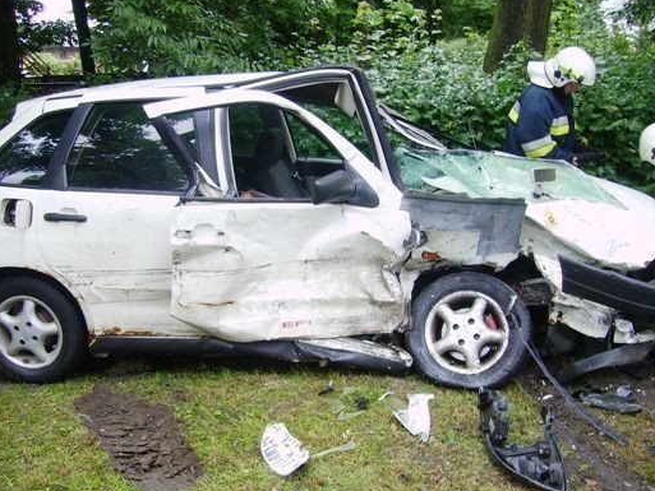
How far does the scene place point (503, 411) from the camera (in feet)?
12.0

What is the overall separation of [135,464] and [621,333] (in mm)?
2729

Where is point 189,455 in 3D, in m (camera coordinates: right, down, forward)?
(-0.69, 1.05, 3.51)

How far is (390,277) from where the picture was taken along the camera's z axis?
405cm

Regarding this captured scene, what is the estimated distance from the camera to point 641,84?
675cm

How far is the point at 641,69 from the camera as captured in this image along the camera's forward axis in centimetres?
712

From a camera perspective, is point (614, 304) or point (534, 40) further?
point (534, 40)

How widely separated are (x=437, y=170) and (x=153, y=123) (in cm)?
189

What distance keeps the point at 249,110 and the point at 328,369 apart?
171 centimetres

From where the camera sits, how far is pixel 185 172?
4.00m

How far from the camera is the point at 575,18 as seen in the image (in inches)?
560

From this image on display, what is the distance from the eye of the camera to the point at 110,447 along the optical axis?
358cm

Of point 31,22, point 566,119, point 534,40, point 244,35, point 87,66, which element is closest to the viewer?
point 566,119

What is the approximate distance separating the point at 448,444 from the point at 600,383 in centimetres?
125

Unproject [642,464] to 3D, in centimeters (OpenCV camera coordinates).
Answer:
(156, 109, 351)

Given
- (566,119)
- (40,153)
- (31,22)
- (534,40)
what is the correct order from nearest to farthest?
(40,153), (566,119), (534,40), (31,22)

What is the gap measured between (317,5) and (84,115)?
5864mm

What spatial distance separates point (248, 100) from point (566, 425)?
2.52m

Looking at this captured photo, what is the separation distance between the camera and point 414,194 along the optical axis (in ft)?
13.3

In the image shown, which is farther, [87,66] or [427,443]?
[87,66]

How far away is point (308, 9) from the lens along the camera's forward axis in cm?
901

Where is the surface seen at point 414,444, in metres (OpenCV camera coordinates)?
(0.44, 1.02, 3.61)

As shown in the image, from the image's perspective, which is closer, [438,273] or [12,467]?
[12,467]
